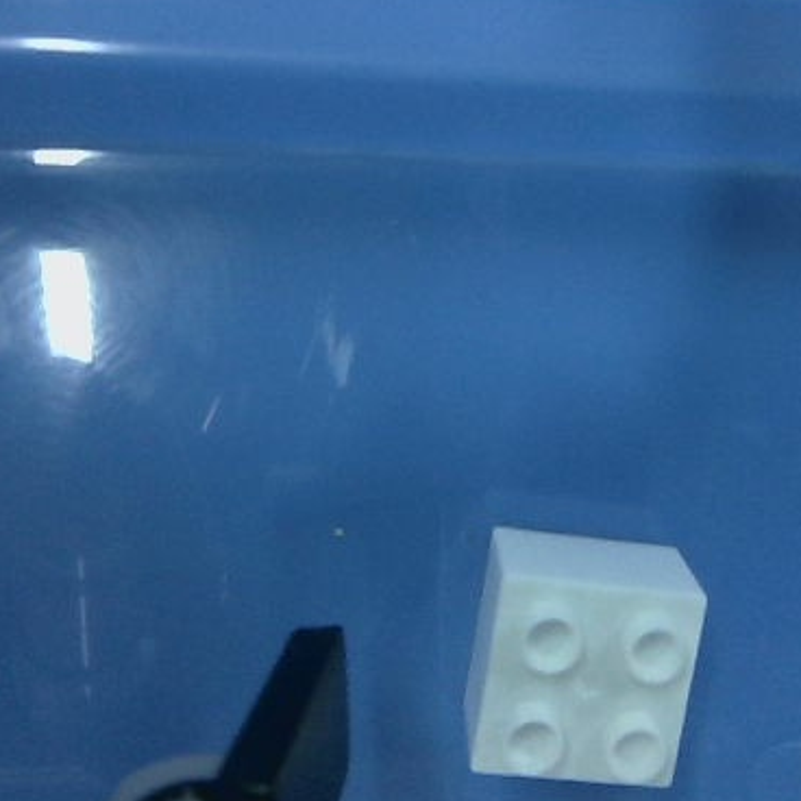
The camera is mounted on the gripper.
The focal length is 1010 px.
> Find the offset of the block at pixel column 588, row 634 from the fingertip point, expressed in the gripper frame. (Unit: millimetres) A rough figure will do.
left by 5, up by 5, back by 4
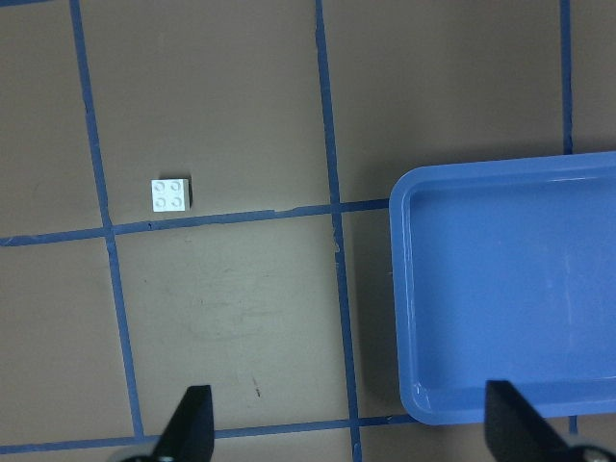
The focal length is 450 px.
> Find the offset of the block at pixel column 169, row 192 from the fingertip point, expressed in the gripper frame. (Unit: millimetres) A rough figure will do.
left by 156, up by 64, forward by 297
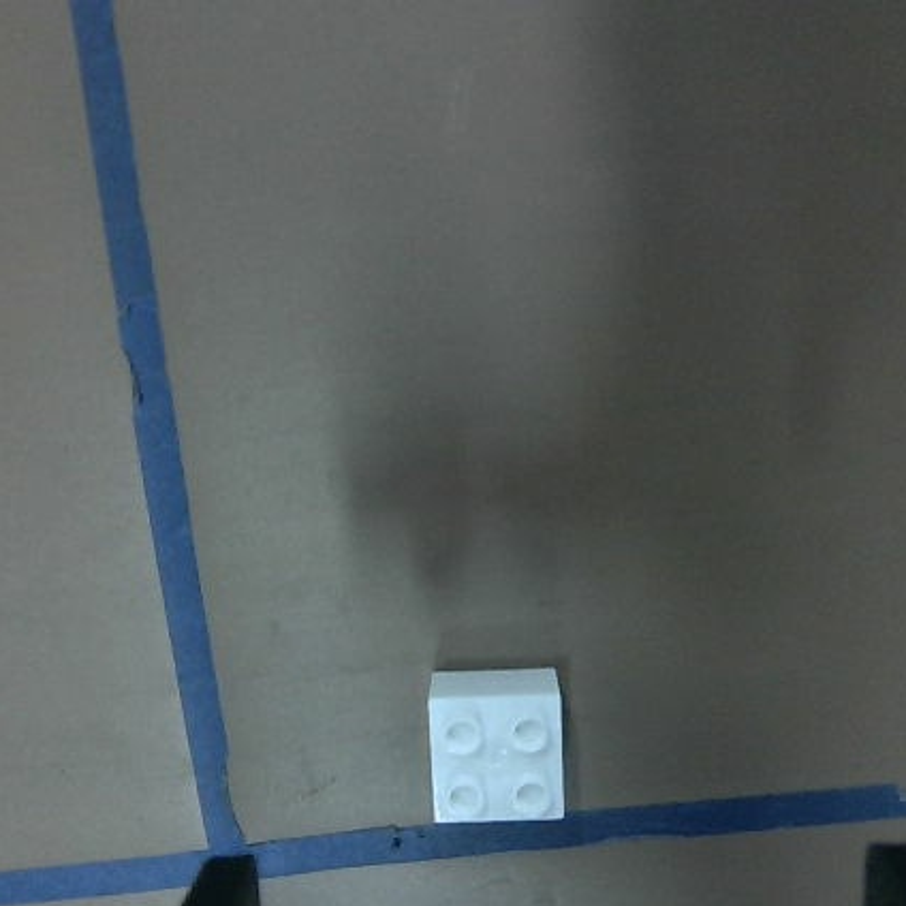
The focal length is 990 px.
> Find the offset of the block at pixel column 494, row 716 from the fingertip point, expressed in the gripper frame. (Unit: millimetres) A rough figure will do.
left by 9, up by 9, forward by 53
